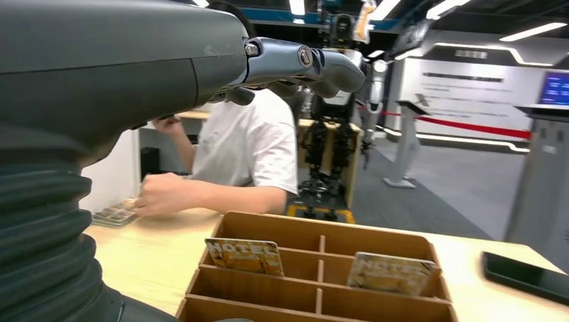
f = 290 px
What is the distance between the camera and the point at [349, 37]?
Approx. 1.729 metres.
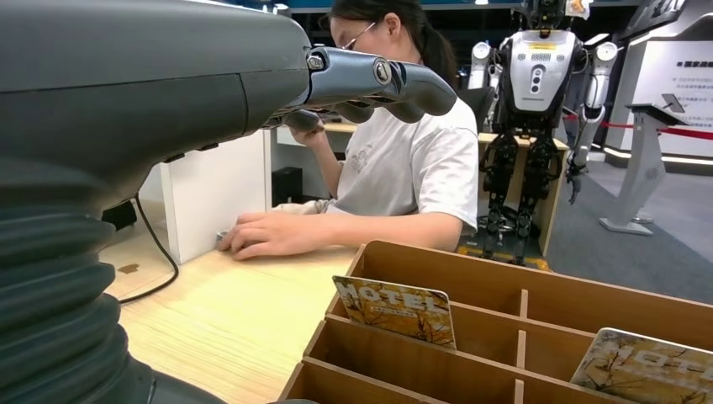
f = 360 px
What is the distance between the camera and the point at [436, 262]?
Approx. 0.225 metres.
